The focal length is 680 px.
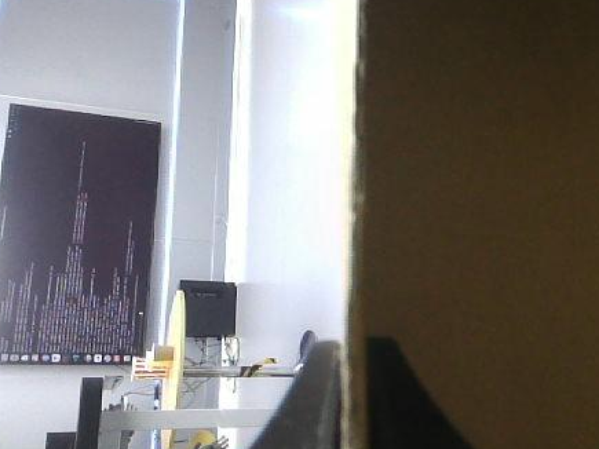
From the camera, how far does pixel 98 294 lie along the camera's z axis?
4.615m

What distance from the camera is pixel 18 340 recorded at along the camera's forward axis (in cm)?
439.2

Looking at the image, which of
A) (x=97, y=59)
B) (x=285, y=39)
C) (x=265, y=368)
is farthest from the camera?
(x=97, y=59)

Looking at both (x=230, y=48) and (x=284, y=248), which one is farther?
(x=230, y=48)

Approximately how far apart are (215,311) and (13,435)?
55.93 inches

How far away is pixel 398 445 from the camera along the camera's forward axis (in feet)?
0.270

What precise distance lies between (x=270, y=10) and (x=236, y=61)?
77.6 centimetres

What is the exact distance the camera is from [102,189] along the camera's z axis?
475.1 centimetres

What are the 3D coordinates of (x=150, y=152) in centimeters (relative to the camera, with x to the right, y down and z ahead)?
(-104.4, -51.2, 489.2)

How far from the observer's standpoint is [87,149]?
4.773 meters

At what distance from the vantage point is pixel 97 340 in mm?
4566

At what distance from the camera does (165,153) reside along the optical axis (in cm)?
494.8

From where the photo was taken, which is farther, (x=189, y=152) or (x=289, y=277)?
(x=189, y=152)

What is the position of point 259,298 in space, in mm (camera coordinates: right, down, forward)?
(-245, 456, 4250)

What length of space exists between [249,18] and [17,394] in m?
3.020

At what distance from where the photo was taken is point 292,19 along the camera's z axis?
3975mm

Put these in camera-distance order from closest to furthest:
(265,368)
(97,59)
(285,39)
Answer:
(265,368)
(285,39)
(97,59)

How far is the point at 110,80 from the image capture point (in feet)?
16.214

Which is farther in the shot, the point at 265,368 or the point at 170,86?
the point at 170,86

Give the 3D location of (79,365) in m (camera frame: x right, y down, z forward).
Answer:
(-1.388, 0.894, 4.474)

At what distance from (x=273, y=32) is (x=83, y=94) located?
1.436 meters

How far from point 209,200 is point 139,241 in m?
0.573

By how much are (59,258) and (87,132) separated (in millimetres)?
883
